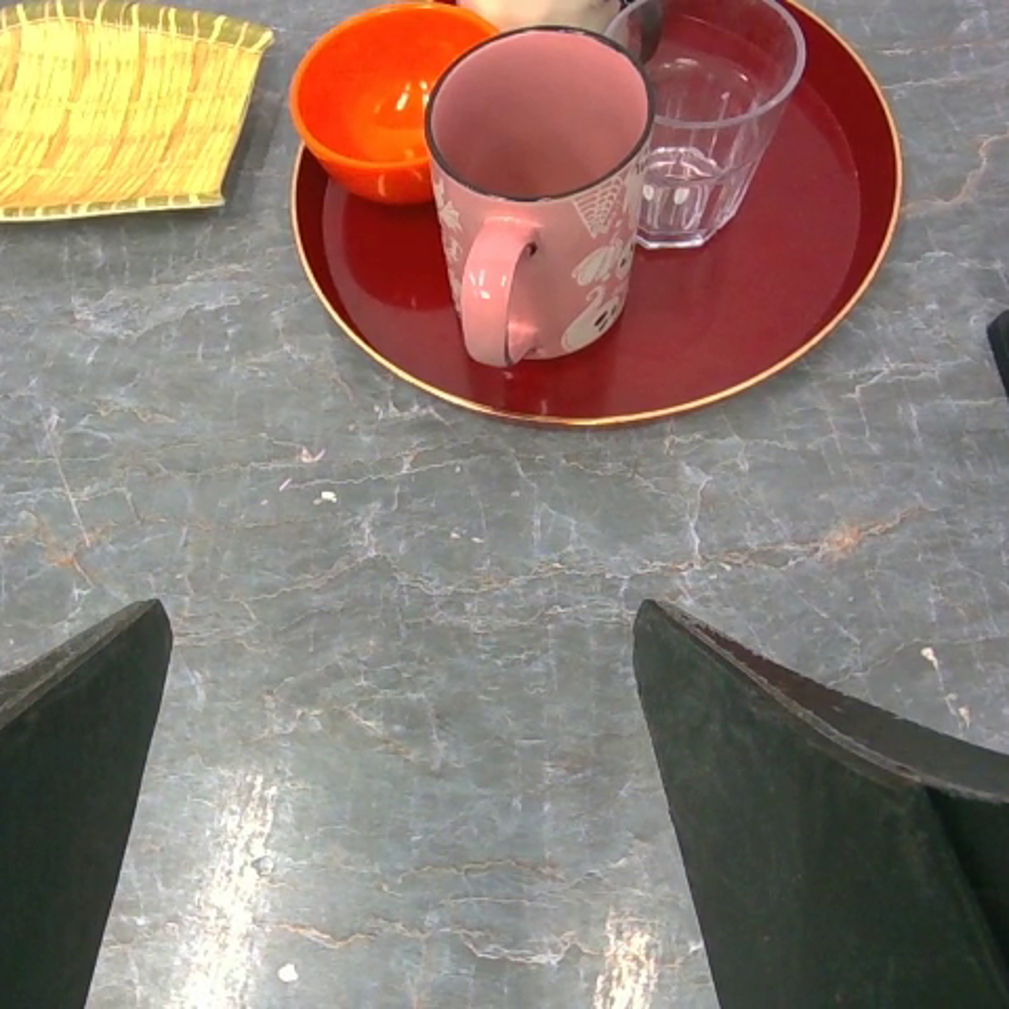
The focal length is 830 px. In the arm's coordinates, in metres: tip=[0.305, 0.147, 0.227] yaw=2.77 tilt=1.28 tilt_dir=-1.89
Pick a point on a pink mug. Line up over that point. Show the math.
Pink mug: pixel (537, 125)
Spot straight below the gripper: (485, 758)
Offset right in the image: about 0.040 m
Offset up in the image: about 0.248 m
Image right, in the arm's axes = (cos(yaw), sin(yaw)) = (cos(2.77), sin(2.77)) = (-0.932, 0.363)
Image up, in the arm's axes = (-sin(yaw), cos(yaw)) = (-0.363, -0.932)
Move = offset right * image right + offset up * image up = 0.040 * (-0.932, 0.363) + 0.248 * (-0.363, -0.932) = (-0.127, -0.217) m
Target = tip + move = (0.305, 0.147) + (-0.127, -0.217) = (0.178, -0.070) m
Length of the move = sqrt((-0.127)^2 + (-0.217)^2) = 0.251 m
Lined up before moving (within 0.02 m)? 0.251 >= 0.02, so no
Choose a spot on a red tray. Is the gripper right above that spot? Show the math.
Red tray: pixel (719, 316)
Spot straight below the gripper: (485, 758)
Offset right in the image: about 0.123 m
Offset up in the image: about 0.202 m
Image right, in the arm's axes = (cos(yaw), sin(yaw)) = (cos(2.77), sin(2.77)) = (-0.932, 0.363)
Image up, in the arm's axes = (-sin(yaw), cos(yaw)) = (-0.363, -0.932)
Move = offset right * image right + offset up * image up = 0.123 * (-0.932, 0.363) + 0.202 * (-0.363, -0.932) = (-0.188, -0.144) m
Target = tip + move = (0.305, 0.147) + (-0.188, -0.144) = (0.117, 0.003) m
Length of the move = sqrt((-0.188)^2 + (-0.144)^2) = 0.237 m
Lined up (within 0.02 m)? 0.237 >= 0.02, so no
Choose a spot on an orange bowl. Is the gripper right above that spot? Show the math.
Orange bowl: pixel (364, 83)
Spot straight below the gripper: (485, 758)
Offset right in the image: about -0.046 m
Offset up in the image: about 0.338 m
Image right, in the arm's axes = (cos(yaw), sin(yaw)) = (cos(2.77), sin(2.77)) = (-0.932, 0.363)
Image up, in the arm's axes = (-sin(yaw), cos(yaw)) = (-0.363, -0.932)
Move = offset right * image right + offset up * image up = -0.046 * (-0.932, 0.363) + 0.338 * (-0.363, -0.932) = (-0.080, -0.332) m
Target = tip + move = (0.305, 0.147) + (-0.080, -0.332) = (0.225, -0.185) m
Length of the move = sqrt((-0.080)^2 + (-0.332)^2) = 0.342 m
Lined up (within 0.02 m)? 0.342 >= 0.02, so no
